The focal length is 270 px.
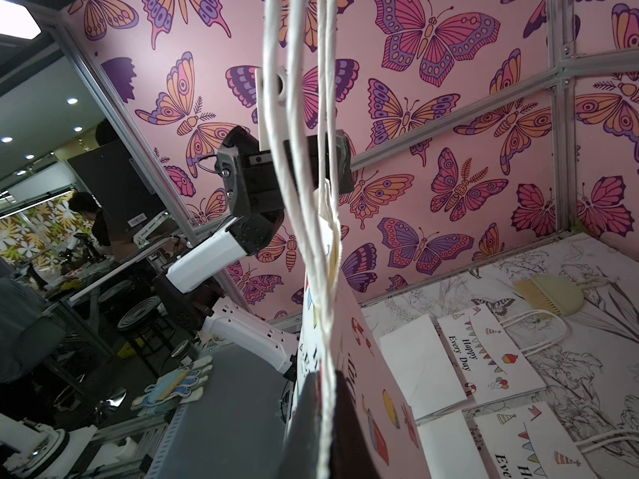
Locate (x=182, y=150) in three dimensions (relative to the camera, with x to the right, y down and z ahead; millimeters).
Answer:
(-364, -221, 719)

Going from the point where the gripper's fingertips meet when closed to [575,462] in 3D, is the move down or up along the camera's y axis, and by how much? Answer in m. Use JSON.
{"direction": "down", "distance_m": 0.249}

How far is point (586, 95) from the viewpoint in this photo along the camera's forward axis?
1.923 feet

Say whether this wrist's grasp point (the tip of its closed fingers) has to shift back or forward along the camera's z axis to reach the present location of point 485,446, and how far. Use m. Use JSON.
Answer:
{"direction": "forward", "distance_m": 0.348}

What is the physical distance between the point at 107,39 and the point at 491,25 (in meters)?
0.872

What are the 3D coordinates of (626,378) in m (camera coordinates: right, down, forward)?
(0.503, 0.212, 0.436)

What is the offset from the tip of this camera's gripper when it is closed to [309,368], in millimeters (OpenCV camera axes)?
(-6, -2, 10)

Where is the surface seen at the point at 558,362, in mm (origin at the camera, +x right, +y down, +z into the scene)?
(440, 212, 492)

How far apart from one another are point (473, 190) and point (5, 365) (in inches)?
114.21

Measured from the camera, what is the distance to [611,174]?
0.597m

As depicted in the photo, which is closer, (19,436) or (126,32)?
(126,32)

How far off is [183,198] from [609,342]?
1003 mm

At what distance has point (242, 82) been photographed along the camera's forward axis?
2.132ft

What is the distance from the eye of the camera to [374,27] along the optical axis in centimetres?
59.7

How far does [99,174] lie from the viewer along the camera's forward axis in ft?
2.520

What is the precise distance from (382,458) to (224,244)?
14.89 inches

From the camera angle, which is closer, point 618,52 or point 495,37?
point 618,52

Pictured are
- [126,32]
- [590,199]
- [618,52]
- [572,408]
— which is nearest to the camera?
[572,408]

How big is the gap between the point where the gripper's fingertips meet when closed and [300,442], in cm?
3.2

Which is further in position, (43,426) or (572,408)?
(43,426)

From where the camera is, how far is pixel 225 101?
66.8 cm

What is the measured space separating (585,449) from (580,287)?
327 mm

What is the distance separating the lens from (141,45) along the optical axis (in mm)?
623

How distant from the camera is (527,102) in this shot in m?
0.651

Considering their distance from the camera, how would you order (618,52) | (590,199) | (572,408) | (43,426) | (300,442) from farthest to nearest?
(43,426) > (590,199) > (618,52) > (572,408) > (300,442)

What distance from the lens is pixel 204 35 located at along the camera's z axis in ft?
2.012

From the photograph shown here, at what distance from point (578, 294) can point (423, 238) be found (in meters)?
0.359
